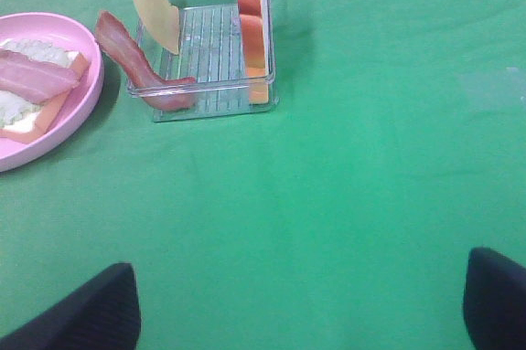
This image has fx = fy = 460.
- If the image were flipped top to bottom before planning, on which side, right or left, would the pink-red meat strip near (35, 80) appear?
- Left
- Which vertical edge of the picture, left or right, is nearest to the pink-red meat strip?
- Left
